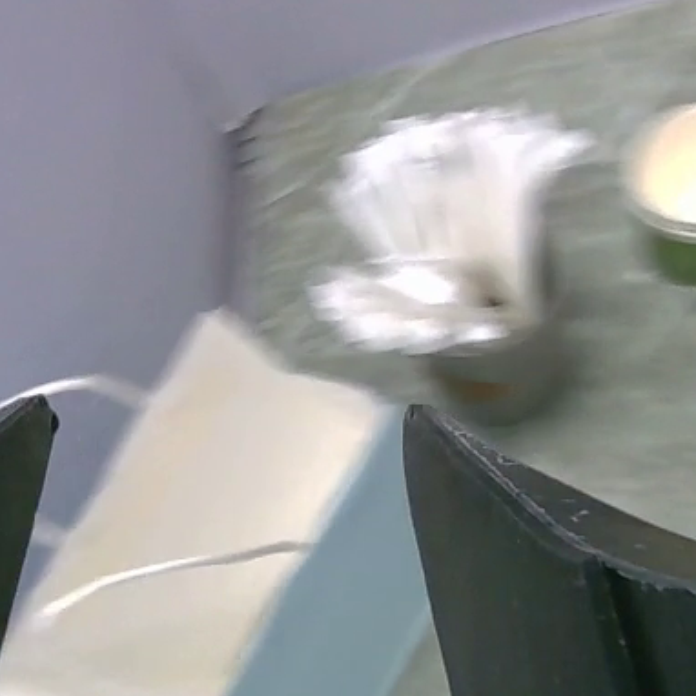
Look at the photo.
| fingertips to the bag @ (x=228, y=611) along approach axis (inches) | 0.7 |
